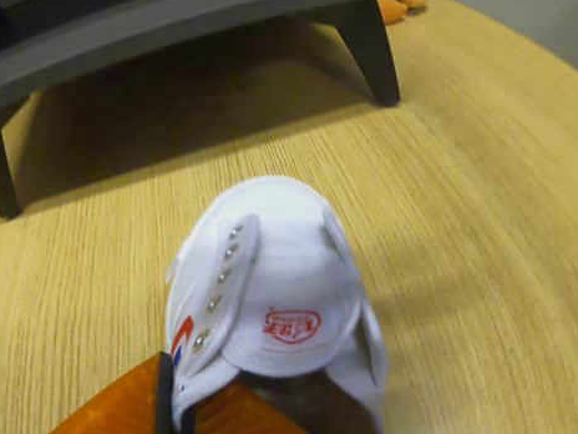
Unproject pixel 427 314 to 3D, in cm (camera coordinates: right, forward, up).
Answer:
(7.7, 20.5, -5.9)

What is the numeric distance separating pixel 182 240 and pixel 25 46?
0.624ft

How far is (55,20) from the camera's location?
0.239 meters

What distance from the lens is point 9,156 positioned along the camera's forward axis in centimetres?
32.2

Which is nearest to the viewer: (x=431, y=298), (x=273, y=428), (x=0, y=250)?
(x=273, y=428)

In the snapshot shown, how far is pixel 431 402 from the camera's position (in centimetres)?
17.6

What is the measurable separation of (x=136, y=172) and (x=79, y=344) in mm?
152

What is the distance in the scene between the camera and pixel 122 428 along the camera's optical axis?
0.091 m

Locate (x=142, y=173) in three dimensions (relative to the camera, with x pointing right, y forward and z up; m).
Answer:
(-0.108, 0.287, 0.037)

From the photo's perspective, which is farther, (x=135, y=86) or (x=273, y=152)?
(x=135, y=86)

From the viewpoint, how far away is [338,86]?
1.084ft

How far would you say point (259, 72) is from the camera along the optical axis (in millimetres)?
354

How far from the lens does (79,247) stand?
0.250 m

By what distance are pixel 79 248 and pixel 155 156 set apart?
10.0 centimetres

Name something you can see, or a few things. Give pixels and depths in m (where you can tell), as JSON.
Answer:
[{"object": "white canvas shoe", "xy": [272, 296]}, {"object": "dark bottom board", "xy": [141, 26], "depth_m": 0.196}]

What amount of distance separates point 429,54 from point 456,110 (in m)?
0.096

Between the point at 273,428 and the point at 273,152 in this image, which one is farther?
the point at 273,152

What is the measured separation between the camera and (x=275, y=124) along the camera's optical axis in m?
0.306
